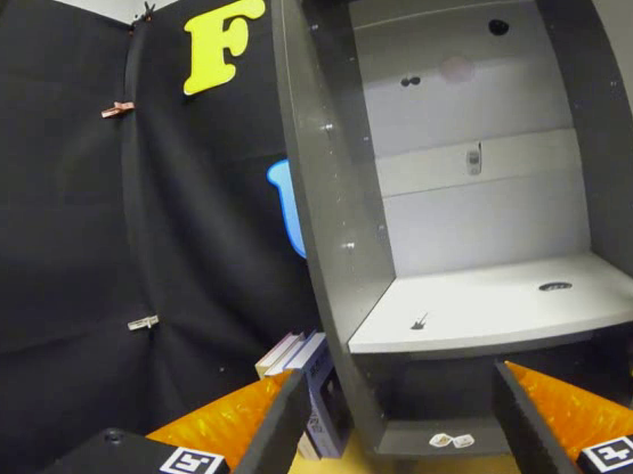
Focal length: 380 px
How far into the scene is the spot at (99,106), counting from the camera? 937 millimetres
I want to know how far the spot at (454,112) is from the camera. 544 millimetres
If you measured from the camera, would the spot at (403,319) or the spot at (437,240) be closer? The spot at (403,319)
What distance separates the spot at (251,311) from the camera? 979 millimetres
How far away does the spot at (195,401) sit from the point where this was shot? 1087 millimetres
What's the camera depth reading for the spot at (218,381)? 1062 millimetres
